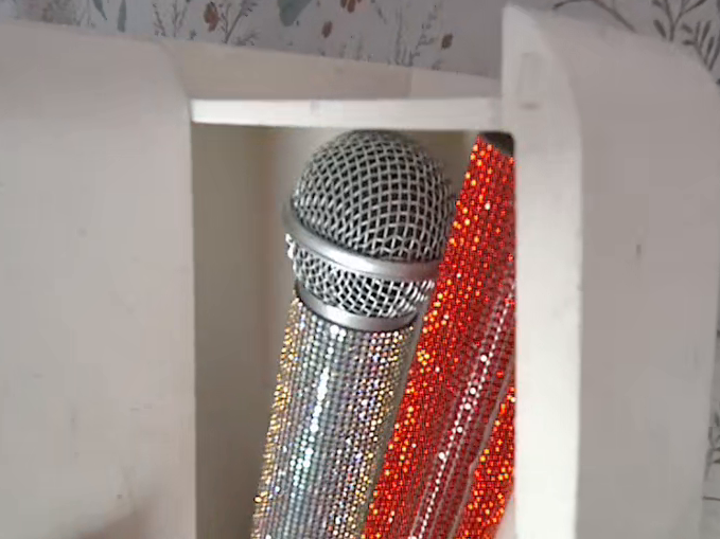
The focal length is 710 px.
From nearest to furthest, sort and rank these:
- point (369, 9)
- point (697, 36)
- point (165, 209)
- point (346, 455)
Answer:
point (165, 209) → point (346, 455) → point (697, 36) → point (369, 9)

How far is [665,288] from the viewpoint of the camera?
0.148m

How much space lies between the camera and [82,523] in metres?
0.197

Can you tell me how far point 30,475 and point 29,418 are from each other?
0.046ft

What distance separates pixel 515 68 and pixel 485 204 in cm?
5.4

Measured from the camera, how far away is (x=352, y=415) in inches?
8.46

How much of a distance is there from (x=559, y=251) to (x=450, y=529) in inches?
4.06

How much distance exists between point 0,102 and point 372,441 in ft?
0.423

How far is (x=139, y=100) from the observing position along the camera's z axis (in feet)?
0.632

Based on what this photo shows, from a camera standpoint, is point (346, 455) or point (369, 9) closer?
point (346, 455)

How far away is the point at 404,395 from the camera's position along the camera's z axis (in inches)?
8.13

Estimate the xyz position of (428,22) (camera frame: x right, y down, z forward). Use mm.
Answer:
(34, -105, 331)

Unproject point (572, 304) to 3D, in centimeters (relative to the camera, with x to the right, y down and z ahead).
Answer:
(3.9, 0.6, 12.6)

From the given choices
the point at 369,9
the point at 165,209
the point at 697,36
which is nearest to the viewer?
the point at 165,209

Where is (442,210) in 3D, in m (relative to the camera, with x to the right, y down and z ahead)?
(0.024, -0.015, 0.196)

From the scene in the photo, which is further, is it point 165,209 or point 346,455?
point 346,455

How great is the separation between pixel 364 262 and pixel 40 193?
7.9cm

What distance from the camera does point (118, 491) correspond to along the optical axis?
0.663 ft

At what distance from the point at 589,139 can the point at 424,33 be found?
0.225 m

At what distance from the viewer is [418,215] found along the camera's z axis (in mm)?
193

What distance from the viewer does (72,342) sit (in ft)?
0.620

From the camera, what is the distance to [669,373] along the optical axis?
6.01 inches

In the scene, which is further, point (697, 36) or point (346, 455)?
point (697, 36)
